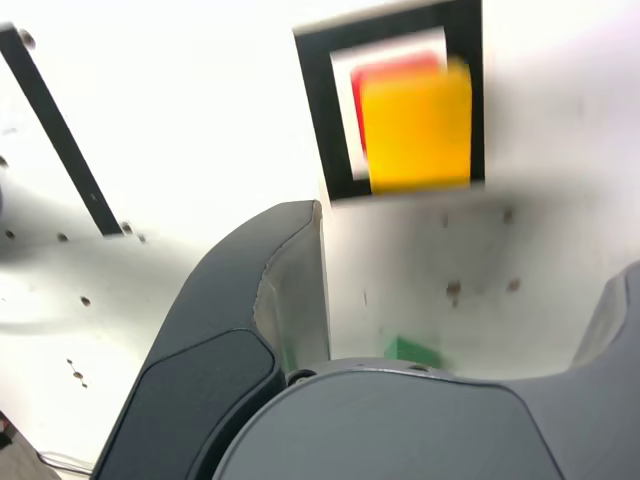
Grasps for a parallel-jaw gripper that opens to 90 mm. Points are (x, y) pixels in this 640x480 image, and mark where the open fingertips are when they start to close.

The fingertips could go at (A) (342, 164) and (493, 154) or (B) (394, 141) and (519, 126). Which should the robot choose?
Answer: A

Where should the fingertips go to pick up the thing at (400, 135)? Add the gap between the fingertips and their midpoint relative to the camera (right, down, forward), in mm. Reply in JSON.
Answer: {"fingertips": [[346, 130], [486, 112]], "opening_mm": 66, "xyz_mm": [46, -57, 187]}

